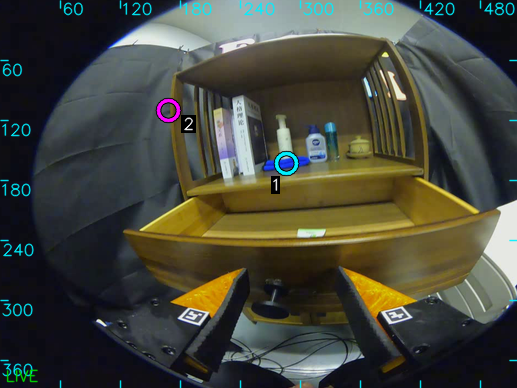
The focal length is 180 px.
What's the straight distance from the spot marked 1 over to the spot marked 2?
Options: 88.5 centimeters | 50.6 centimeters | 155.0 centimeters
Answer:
88.5 centimeters
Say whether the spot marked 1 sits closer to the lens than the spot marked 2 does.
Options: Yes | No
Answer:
Yes
